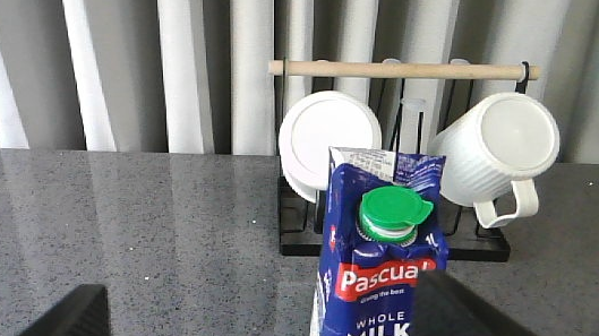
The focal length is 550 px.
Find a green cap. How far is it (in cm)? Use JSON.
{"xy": [391, 208], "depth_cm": 27.7}
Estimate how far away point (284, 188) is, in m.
0.633
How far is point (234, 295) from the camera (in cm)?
49.6
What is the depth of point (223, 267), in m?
0.528
